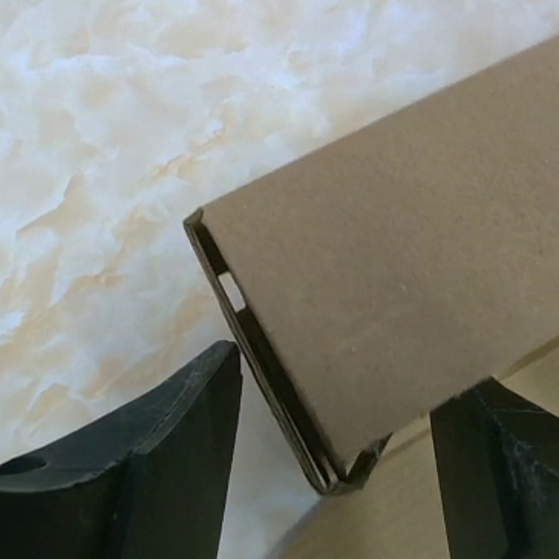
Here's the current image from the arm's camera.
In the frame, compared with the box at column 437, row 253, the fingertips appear lower.
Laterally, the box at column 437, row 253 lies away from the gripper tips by 1.8 cm to the right.
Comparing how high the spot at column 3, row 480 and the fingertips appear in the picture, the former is lower.
